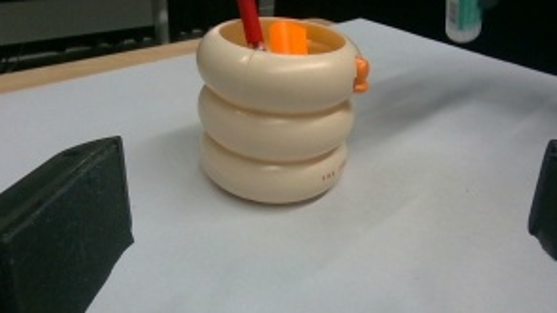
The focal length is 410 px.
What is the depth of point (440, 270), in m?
0.232
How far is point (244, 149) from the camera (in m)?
0.243
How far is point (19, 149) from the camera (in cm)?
29.4
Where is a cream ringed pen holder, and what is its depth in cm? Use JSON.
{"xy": [274, 97], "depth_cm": 22.4}
